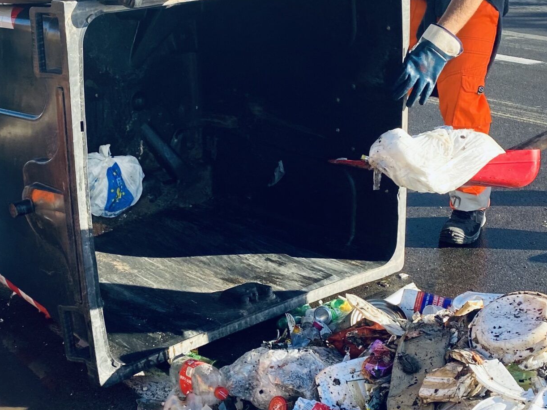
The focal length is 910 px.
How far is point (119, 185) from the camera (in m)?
3.990
